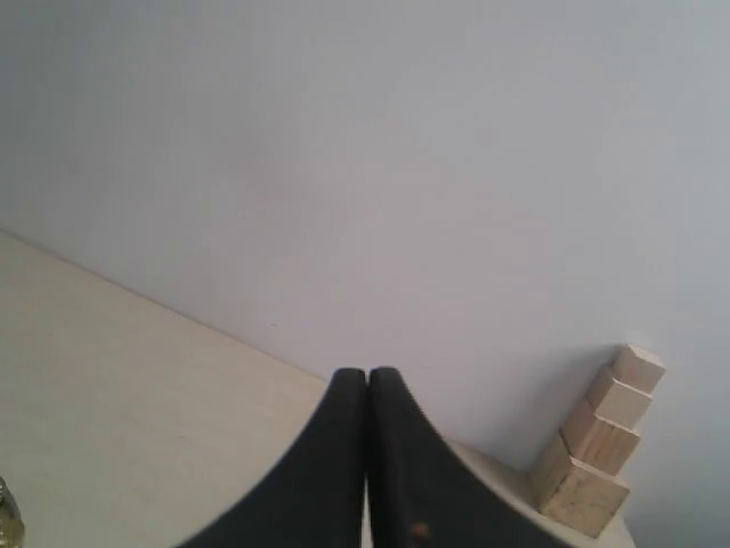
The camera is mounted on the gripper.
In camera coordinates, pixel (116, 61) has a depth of 68.1 centimetres.
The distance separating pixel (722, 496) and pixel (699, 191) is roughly 39.8 centimetres.
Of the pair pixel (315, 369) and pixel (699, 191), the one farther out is pixel (315, 369).
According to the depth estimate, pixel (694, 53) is 58.4 centimetres from the camera.
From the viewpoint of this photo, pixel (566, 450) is 68.3 centimetres away.
